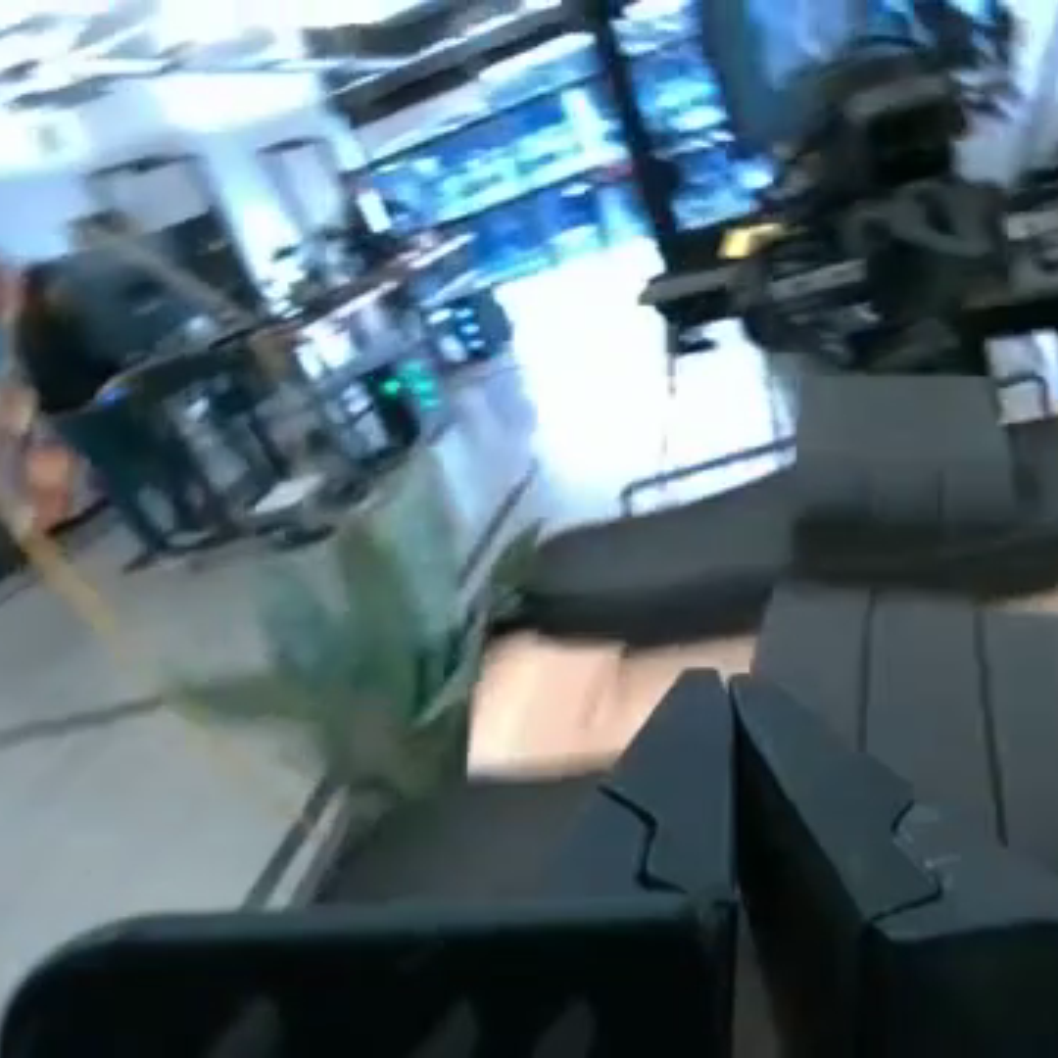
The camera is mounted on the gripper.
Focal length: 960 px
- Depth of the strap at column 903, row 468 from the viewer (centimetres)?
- The distance from the camera to the strap at column 903, row 468 is 33.1 centimetres.
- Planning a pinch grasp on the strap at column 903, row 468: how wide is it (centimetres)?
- Edge to edge, the strap at column 903, row 468 spans 7.3 centimetres.
